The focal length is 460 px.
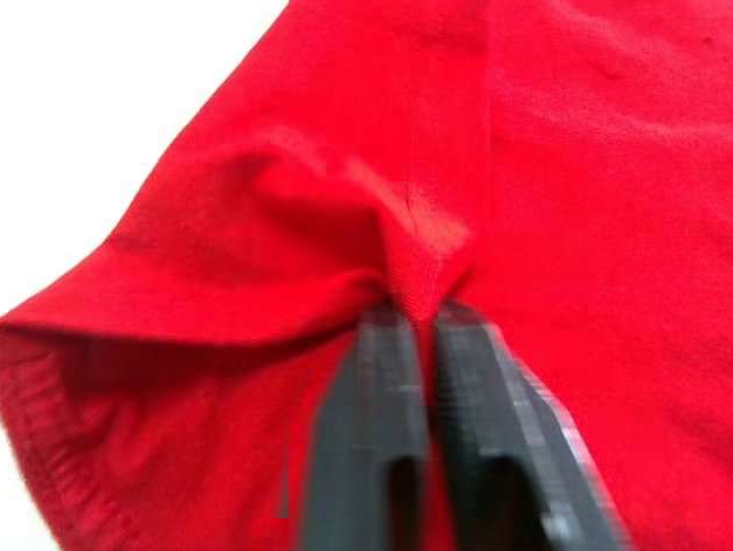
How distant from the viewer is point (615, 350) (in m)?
0.098

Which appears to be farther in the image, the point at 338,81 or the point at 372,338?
the point at 338,81

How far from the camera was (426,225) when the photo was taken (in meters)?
0.100

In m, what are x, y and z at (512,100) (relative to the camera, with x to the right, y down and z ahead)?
(0.040, -0.049, 0.126)

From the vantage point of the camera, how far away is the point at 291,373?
0.093 meters

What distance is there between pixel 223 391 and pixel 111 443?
0.022 metres

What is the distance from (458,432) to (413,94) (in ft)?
0.308

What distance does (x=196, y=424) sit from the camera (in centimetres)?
9.1

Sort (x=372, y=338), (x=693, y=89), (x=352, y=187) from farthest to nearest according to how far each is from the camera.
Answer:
(x=693, y=89), (x=352, y=187), (x=372, y=338)

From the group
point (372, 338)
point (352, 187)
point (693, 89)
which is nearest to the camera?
point (372, 338)

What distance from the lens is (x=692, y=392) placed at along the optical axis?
0.307ft

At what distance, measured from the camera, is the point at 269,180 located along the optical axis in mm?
105

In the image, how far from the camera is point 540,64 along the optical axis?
0.441 feet

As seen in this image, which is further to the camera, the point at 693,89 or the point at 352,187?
the point at 693,89

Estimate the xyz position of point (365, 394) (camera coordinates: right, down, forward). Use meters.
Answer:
(0.000, 0.017, 0.064)

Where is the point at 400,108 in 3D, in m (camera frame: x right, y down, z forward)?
(0.009, -0.045, 0.122)

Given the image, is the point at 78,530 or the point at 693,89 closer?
the point at 78,530

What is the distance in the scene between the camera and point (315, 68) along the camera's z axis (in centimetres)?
12.6

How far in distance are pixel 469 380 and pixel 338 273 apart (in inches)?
1.65

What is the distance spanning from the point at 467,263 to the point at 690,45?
0.381ft

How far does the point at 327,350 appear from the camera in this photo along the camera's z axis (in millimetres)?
93

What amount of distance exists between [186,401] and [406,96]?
0.306ft
